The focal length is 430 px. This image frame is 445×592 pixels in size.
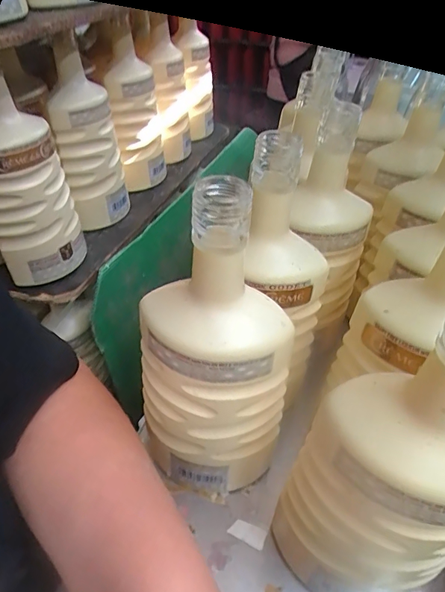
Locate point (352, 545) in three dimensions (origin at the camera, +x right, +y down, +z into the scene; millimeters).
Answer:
(73, 140, 239)

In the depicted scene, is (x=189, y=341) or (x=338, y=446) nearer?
(x=338, y=446)

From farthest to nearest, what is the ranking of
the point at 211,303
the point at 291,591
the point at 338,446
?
the point at 291,591, the point at 211,303, the point at 338,446

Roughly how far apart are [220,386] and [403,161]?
316 mm

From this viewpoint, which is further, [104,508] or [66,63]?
[66,63]

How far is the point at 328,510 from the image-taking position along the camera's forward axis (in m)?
0.241

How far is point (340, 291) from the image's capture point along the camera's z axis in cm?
40.3

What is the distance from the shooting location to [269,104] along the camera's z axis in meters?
1.120

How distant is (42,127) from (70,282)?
0.172 metres

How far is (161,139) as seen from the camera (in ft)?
2.120

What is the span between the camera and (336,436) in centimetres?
21.5

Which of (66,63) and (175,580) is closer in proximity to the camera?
(175,580)

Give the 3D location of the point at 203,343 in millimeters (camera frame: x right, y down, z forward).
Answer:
(-11, 27, 244)

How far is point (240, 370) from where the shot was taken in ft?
0.817

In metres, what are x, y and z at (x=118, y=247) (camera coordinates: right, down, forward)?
(-0.138, -0.065, 0.564)

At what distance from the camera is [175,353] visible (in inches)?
9.84

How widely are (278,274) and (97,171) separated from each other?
339 millimetres

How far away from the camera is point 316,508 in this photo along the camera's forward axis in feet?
0.825

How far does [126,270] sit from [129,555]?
404 millimetres

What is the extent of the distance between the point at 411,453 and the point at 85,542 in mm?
164

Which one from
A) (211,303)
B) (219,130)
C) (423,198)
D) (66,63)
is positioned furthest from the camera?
(219,130)

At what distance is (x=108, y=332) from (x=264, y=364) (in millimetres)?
337

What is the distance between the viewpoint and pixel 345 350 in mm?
316
